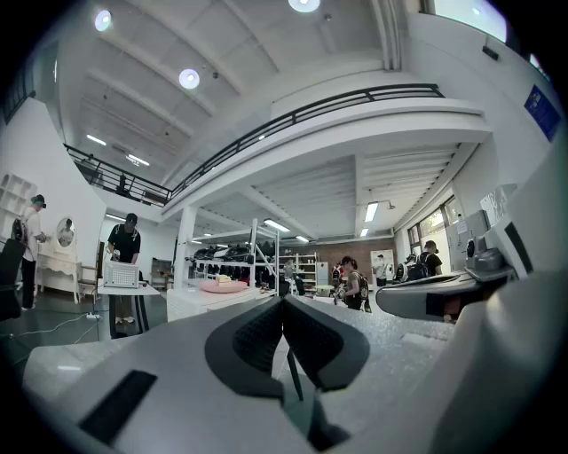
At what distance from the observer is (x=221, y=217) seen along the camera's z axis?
3877 millimetres

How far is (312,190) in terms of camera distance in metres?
2.531

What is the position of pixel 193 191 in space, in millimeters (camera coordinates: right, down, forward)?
(-1964, -812, 2569)

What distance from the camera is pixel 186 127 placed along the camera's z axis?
310.5cm

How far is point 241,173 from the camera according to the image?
1.800 metres

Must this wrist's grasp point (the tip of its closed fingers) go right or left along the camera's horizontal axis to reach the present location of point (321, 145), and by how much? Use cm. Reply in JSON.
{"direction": "right", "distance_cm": 40.2}

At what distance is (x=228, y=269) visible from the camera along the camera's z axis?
252.5cm

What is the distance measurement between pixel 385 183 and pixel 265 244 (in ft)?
8.020

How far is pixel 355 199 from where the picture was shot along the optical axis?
2763 mm

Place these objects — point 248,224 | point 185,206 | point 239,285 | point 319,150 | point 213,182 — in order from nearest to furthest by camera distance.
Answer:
point 239,285 < point 319,150 < point 213,182 < point 185,206 < point 248,224

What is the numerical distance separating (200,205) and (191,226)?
508 millimetres

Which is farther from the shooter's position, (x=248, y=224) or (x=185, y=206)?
(x=248, y=224)

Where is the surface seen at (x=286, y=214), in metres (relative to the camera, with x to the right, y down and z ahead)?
(0.095, -0.405, 3.655)

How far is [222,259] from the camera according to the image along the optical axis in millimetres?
1767

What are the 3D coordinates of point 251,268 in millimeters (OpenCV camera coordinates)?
(-362, 459, 1505)

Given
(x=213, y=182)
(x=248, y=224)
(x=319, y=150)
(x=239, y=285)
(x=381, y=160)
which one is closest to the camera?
(x=239, y=285)

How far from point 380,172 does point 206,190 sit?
10.015 ft

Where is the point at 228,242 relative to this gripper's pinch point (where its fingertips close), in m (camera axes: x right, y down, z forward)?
(-1.158, 0.237, 2.616)

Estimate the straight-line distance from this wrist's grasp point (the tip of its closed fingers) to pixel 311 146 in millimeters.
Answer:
1563

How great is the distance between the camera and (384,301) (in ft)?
0.314

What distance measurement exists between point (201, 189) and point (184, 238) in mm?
1070

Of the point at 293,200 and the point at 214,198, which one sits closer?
the point at 214,198

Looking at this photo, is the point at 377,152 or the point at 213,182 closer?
the point at 377,152

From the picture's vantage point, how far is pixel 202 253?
7.125ft

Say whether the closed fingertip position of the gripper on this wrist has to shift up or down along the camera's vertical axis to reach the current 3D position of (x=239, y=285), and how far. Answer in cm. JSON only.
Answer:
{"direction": "down", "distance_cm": 22.3}

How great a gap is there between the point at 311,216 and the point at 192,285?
3372 millimetres

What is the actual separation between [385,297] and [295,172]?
7.204 feet
